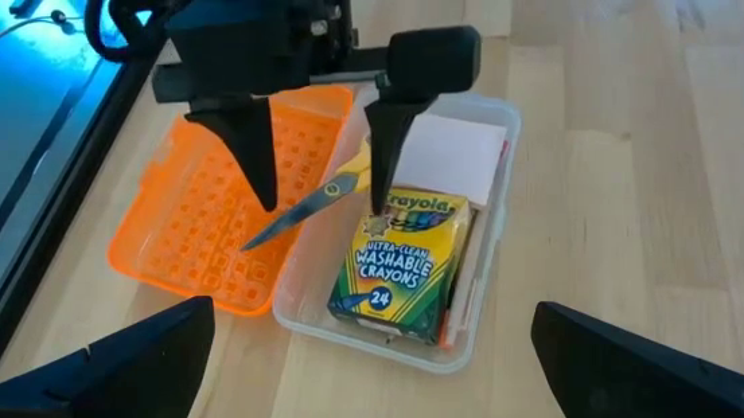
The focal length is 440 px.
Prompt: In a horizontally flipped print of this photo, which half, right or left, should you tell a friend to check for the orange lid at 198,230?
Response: right

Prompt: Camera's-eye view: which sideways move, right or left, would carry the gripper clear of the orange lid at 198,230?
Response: right

